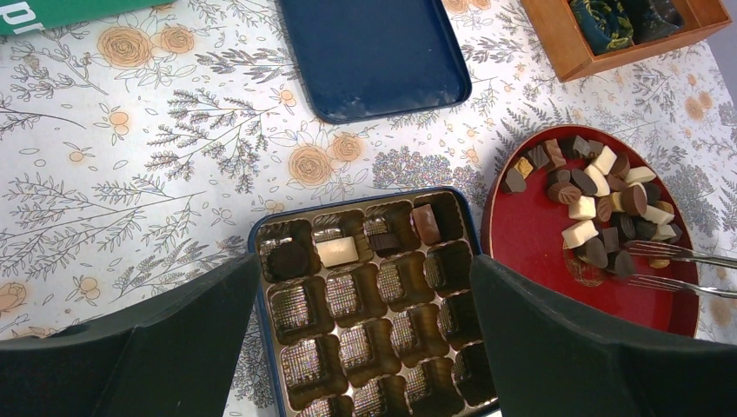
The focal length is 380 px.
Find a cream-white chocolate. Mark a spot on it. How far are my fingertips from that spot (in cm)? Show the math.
Where the fingertips would meet: pixel (364, 259), depth ≈ 14.9 cm
Cream-white chocolate: pixel (576, 234), depth ≈ 40.7 cm
Ahead = object depth - fingertip depth = 40.7 - 14.9 = 25.8 cm
Right of the fingertips ≈ 22.8 cm
Down from the fingertips ≈ 0.6 cm
Distance = √(ahead² + right² + down²) = √(25.8² + 22.8² + 0.6²) = 34.4 cm
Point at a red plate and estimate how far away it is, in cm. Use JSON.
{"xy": [526, 221], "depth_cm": 40.6}
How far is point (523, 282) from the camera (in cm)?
10.9
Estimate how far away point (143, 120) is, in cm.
30.1
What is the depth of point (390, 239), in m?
0.325
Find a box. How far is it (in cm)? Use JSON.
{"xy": [574, 61], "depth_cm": 45.5}
